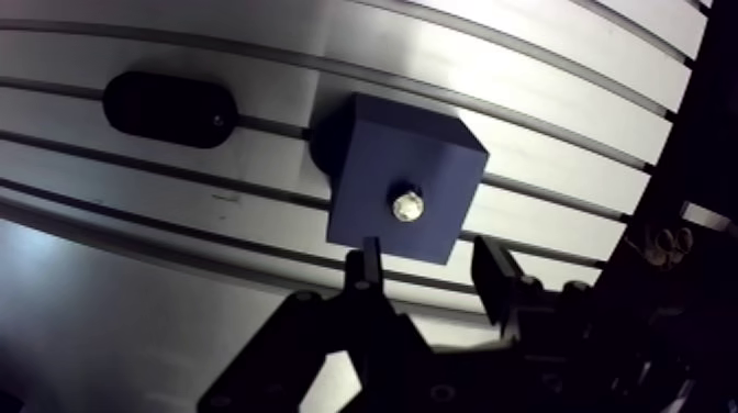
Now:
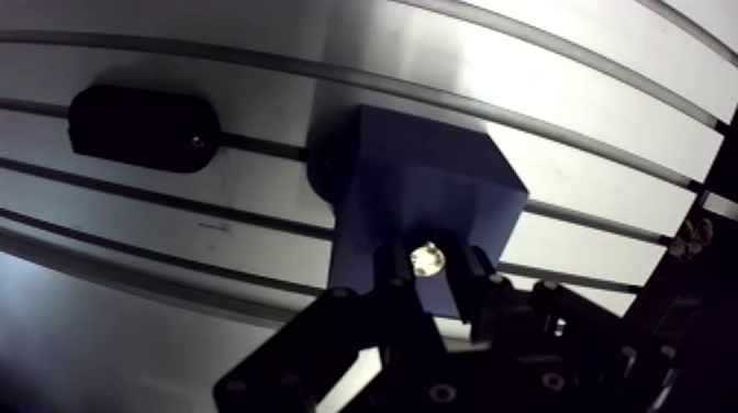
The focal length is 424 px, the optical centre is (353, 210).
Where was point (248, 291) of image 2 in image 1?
[252, 259]
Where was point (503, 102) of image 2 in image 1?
[472, 92]
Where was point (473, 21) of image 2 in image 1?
[447, 26]
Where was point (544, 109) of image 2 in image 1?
[506, 98]
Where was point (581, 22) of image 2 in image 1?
[537, 26]
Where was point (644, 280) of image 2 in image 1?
[607, 256]
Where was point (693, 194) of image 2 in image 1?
[648, 176]
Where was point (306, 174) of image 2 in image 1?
[309, 151]
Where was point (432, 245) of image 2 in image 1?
[412, 194]
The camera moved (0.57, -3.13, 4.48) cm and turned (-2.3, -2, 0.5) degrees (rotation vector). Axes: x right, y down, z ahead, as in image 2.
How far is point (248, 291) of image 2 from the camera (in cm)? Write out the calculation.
In image 1: (252, 259)
Lens distortion: small
Corrected for the turn = (252, 259) rotated by (2.3, 2, -0.5) degrees = (268, 242)
Disparity in y = 242 - 291 = -49 px
Pixels from centre = 242 - 210 = 32 px
Depth = (focal length × move down - pixels from centre × move ahead) / disparity = (424 × (-3.13) - 32 × 4.48) / (-49) = (-1327.12 - 143.36) / (-49) = -1470.48 / (-49) = 30.0 cm
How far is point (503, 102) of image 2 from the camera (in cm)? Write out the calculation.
In image 1: (472, 92)
Lens distortion: too large to triangulate
Estimated depth ≈ 21.8 cm
